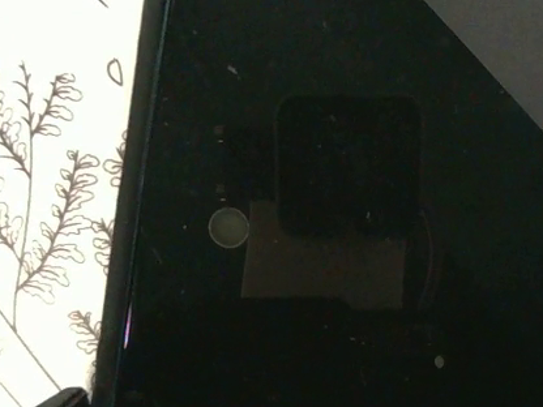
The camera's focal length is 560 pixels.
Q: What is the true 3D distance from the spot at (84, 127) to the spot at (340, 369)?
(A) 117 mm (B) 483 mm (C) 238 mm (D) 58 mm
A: D
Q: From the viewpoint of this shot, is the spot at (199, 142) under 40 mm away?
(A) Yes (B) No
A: B
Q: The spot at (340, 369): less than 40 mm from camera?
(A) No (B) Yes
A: A
